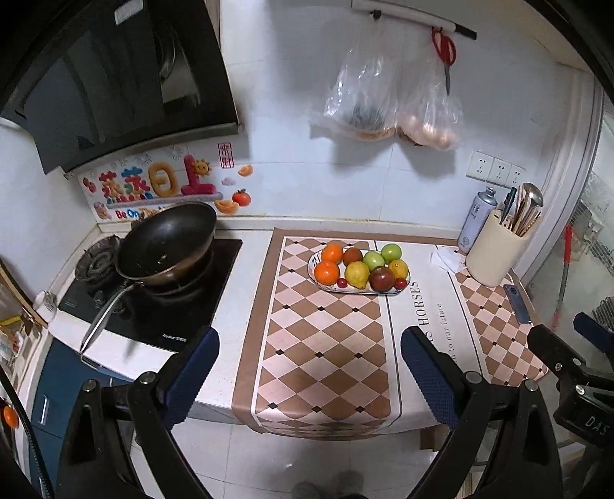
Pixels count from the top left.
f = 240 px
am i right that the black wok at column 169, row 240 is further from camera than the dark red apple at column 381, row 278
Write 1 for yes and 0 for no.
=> 1
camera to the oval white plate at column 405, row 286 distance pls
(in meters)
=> 0.552
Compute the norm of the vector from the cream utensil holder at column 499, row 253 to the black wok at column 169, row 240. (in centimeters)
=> 97.6
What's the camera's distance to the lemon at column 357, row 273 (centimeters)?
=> 55.4
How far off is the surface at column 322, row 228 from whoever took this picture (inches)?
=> 30.1
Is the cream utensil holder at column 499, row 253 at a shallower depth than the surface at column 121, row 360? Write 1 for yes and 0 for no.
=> 0
